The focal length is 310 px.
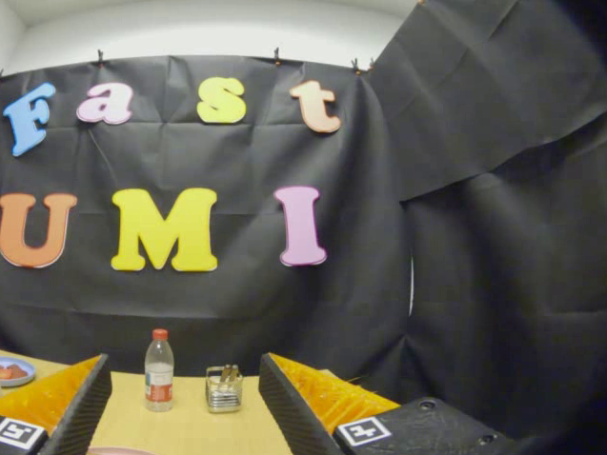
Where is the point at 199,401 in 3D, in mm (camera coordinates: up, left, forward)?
(-482, 204, 594)

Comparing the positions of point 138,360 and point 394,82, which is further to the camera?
point 394,82

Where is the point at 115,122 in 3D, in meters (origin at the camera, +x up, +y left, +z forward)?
(0.459, 0.659, 0.910)

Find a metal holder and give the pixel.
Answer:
[224, 388]

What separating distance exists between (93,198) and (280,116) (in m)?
0.78

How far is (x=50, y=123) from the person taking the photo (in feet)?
2.67

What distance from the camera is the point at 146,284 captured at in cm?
86.4

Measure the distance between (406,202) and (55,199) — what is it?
1291 mm

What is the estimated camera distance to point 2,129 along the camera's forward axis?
72.0 cm

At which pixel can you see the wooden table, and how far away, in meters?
[186,431], 0.431 meters

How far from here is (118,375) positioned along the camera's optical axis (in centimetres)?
67.0

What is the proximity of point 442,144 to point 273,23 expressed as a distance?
3.889 ft

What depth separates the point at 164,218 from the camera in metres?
0.93

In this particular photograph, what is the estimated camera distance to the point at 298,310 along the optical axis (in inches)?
40.23

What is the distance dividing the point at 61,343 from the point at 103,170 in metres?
0.72

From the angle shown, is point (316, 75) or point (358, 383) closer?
point (358, 383)

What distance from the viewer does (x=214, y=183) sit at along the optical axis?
1006mm

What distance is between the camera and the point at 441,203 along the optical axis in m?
0.95

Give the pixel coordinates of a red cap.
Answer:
[161,335]
